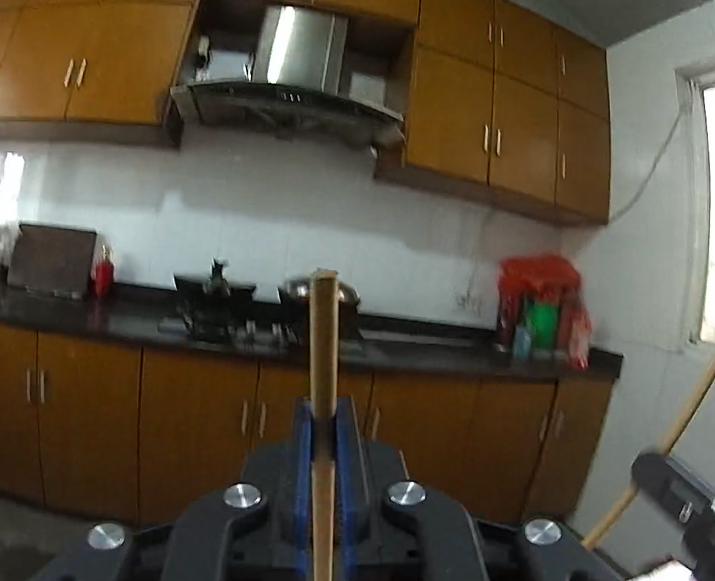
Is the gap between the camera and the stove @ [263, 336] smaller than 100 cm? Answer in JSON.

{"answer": false}

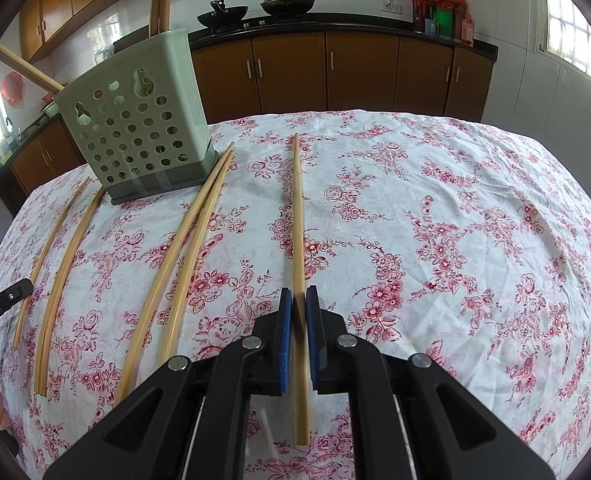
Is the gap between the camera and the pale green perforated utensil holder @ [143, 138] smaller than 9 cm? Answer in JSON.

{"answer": false}

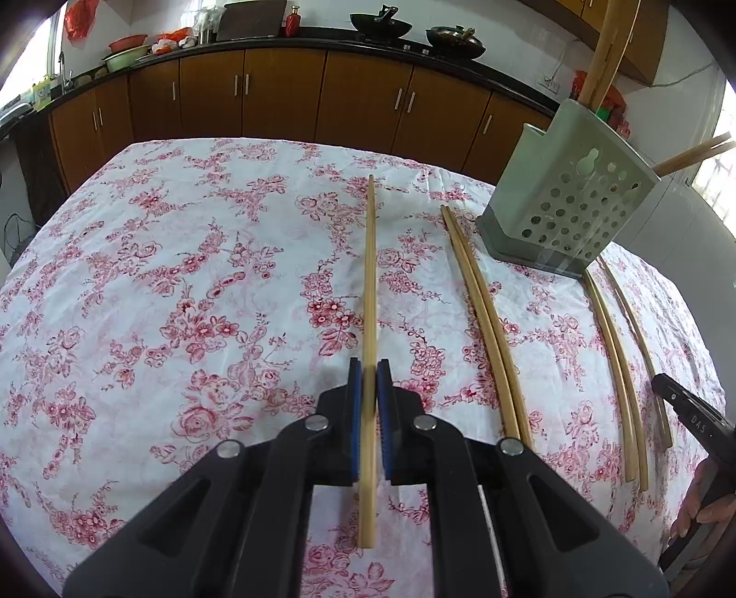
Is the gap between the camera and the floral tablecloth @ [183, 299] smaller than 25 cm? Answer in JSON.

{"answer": true}

